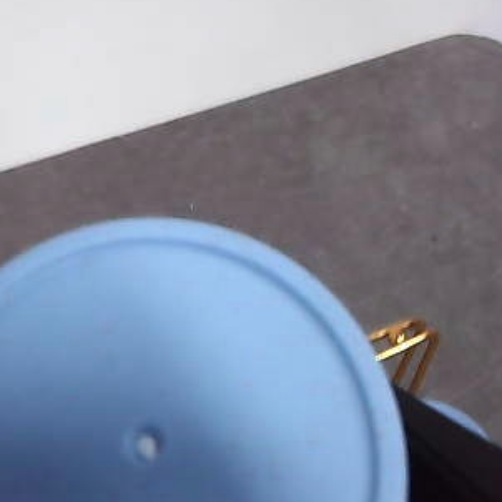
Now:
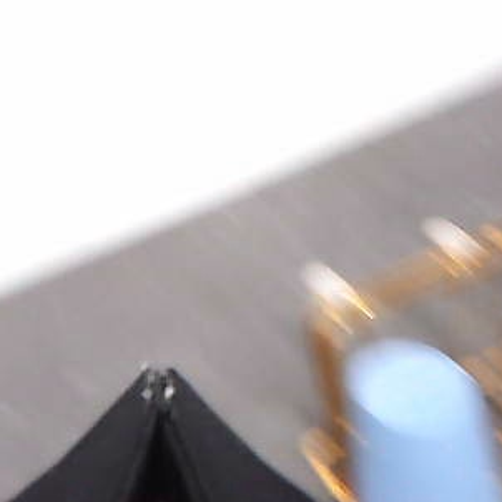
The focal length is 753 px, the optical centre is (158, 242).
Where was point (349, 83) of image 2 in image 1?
[119, 75]
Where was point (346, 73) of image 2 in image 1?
[117, 63]
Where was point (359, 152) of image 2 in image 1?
[121, 154]
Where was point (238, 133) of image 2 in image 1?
out of view
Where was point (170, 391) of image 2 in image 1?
on the gripper
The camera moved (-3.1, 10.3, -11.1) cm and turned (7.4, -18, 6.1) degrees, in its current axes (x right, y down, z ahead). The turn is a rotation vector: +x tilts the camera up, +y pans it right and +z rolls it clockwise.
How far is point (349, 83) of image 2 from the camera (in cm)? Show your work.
Match in image 1: (119, 75)
Lens distortion: small
Corrected for the turn = (119, 75) rotated by (-7.4, 18, -6.1) degrees = (346, 164)
Disparity in y = 164 - 83 = 81 px
Pixels from centre = 164 - 242 = -78 px
Depth = (focal length * move down - pixels from centre * move ahead) / disparity = (753 * 10.3 - (-78) * (-11.1)) / 81 = (7755.9 - 865.8) / 81 = 6890.1 / 81 = 85.1 cm
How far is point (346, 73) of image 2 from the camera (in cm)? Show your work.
Match in image 1: (117, 63)
Lens distortion: small
Corrected for the turn = (117, 63) rotated by (-7.4, 18, -6.1) degrees = (342, 153)
Disparity in y = 153 - 73 = 80 px
Pixels from centre = 153 - 242 = -89 px
Depth = (focal length * move down - pixels from centre * move ahead) / disparity = (753 * 10.3 - (-89) * (-11.1)) / 80 = (7755.9 - 987.9) / 80 = 6768 / 80 = 84.6 cm
